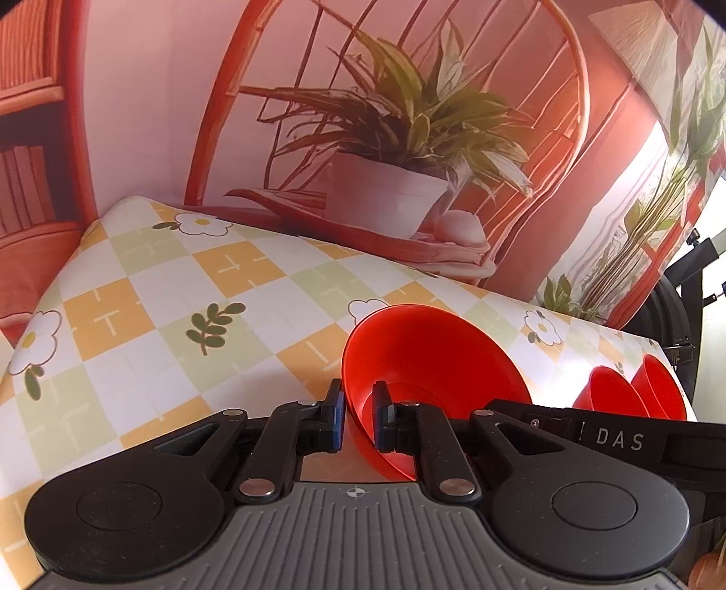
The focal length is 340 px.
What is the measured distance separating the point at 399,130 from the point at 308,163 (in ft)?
0.315

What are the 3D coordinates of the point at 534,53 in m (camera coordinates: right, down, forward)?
(0.173, -0.247, 0.227)

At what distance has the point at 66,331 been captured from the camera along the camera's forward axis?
0.161 m

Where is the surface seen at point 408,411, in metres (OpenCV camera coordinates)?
(0.017, 0.034, 0.107)

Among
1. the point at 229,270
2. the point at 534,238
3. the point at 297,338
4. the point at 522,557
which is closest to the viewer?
the point at 522,557

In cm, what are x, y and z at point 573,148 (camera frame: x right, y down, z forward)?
(26.9, -19.7, 32.5)

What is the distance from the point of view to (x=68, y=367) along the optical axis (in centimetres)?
14.9

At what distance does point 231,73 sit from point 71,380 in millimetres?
256

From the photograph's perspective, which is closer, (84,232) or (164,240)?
(164,240)

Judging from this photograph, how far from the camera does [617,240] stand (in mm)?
475

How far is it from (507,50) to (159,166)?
1.164 feet

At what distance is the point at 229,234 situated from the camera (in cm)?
28.4

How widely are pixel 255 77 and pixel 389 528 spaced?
0.996 ft

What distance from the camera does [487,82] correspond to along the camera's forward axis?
25.9 cm

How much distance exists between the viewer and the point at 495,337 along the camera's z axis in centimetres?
30.7

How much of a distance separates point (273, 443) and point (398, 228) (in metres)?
0.348

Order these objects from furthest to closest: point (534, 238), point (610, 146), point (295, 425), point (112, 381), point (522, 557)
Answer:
point (534, 238), point (610, 146), point (112, 381), point (295, 425), point (522, 557)

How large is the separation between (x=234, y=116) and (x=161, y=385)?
0.231 metres

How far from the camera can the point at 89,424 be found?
5.32 inches

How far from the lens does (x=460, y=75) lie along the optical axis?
25.4cm

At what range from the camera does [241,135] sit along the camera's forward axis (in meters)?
0.272

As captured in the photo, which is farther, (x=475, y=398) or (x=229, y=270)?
(x=229, y=270)

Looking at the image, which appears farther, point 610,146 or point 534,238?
point 534,238
